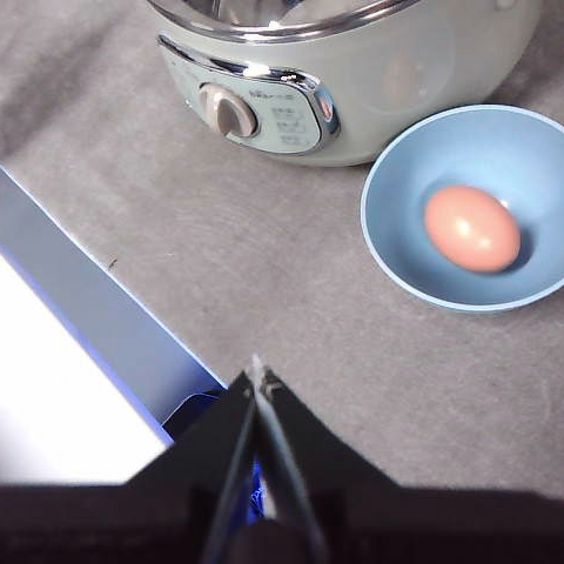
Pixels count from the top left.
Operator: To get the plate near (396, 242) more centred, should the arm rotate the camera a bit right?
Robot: Yes
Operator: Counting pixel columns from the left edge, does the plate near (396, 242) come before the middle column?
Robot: No
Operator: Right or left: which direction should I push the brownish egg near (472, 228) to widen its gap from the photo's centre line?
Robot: Right
